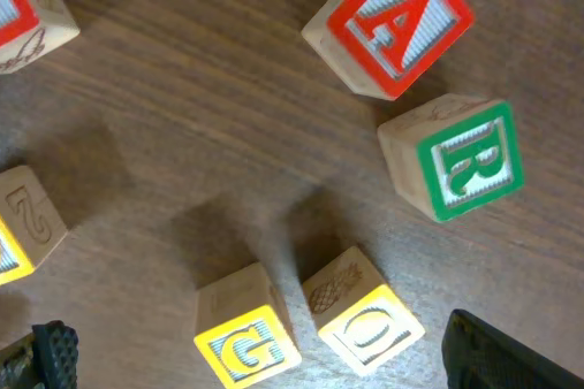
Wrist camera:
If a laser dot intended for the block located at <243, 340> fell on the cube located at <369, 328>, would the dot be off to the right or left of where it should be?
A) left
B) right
B
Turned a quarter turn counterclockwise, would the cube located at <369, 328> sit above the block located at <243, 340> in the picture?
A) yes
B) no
A
